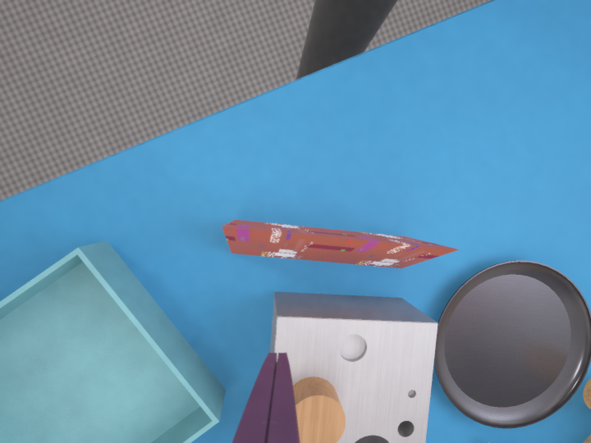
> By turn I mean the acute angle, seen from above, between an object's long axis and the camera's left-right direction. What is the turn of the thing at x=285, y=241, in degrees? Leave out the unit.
6
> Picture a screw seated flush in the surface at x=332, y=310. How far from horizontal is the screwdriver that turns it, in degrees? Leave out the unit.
0
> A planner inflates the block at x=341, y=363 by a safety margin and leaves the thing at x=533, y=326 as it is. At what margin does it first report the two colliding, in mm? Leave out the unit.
27
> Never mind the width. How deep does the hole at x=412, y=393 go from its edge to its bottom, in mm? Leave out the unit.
3
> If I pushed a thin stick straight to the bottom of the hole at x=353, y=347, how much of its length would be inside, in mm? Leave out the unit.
4
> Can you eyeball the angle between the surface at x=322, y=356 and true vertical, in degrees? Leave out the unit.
90
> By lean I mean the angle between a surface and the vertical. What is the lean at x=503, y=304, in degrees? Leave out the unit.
90
